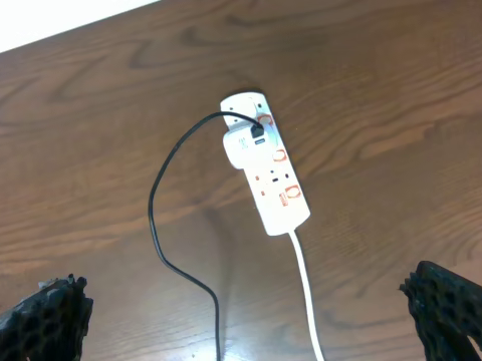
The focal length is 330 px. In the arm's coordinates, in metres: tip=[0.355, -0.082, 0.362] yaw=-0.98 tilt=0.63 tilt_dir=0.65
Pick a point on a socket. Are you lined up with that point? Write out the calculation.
Socket: pixel (264, 171)
Spot straight below the gripper: (248, 257)
Offset right in the image ≈ 0.021 m
Offset up in the image ≈ 0.116 m
Image right, in the arm's axes = (cos(yaw), sin(yaw)) = (cos(-0.98), sin(-0.98)) = (0.557, -0.830)
Image up, in the arm's axes = (-sin(yaw), cos(yaw)) = (0.830, 0.557)
Move = offset right * image right + offset up * image up = 0.021 * (0.557, -0.830) + 0.116 * (0.830, 0.557) = (0.108, 0.047) m
Goal = tip + move = (0.355, -0.082) + (0.108, 0.047) = (0.463, -0.035) m
Length of the move = sqrt(0.108^2 + 0.047^2) = 0.118 m
Lined up (within 0.02 m)? 0.118 >= 0.02, so no
